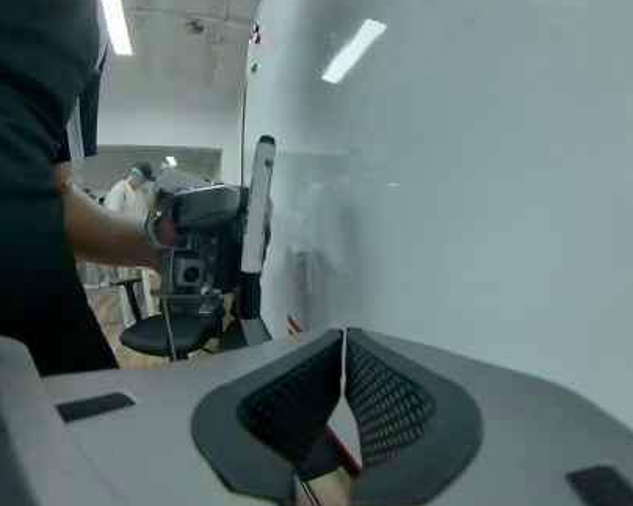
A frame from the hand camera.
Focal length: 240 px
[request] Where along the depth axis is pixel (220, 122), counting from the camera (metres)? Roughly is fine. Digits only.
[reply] 3.2
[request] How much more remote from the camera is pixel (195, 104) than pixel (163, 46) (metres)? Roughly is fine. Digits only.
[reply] 1.0
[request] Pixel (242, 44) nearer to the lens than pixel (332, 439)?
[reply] No.
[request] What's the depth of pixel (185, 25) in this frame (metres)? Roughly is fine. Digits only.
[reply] 1.5
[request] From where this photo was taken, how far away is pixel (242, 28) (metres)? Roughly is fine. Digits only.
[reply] 1.8
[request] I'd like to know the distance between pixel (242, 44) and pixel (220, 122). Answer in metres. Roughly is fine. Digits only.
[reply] 1.4
